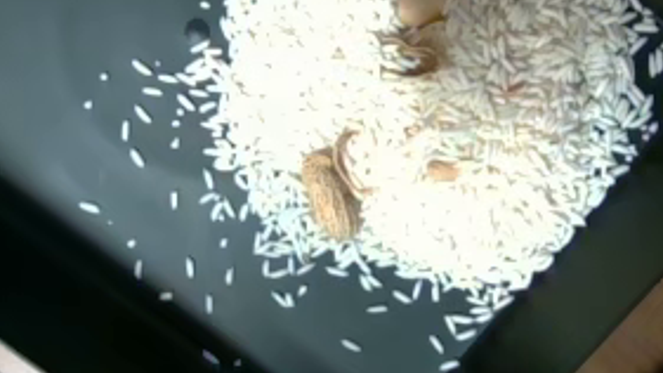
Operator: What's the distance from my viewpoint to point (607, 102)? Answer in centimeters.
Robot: 21.8 cm.
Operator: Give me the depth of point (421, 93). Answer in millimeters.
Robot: 219 mm.
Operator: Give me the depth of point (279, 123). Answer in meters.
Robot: 0.228 m.
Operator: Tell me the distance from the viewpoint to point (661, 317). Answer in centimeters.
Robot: 23.7 cm.
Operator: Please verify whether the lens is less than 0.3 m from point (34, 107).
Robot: Yes.
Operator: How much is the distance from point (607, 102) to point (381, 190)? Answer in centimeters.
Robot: 7.0 cm.
